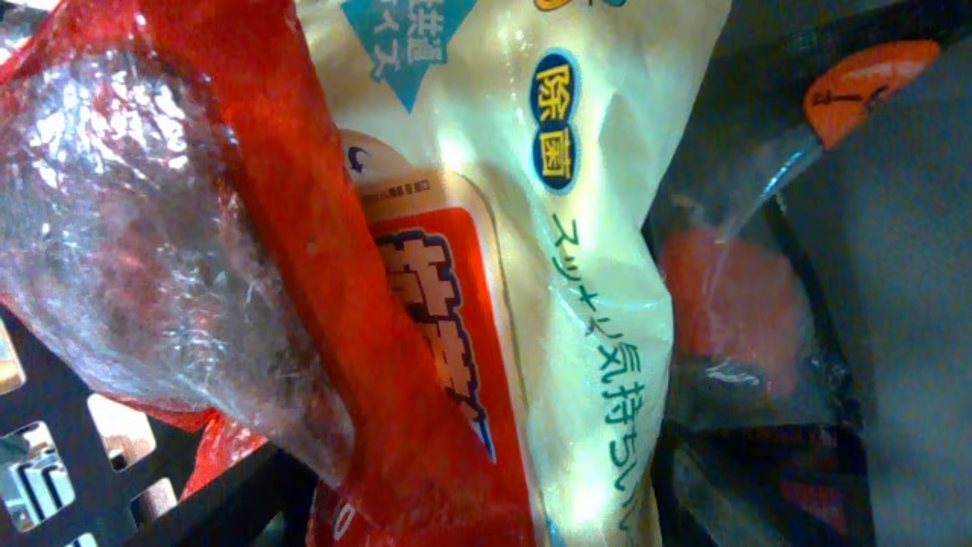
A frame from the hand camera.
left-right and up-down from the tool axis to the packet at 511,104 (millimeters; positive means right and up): 5, 63
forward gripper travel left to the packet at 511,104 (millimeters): 8
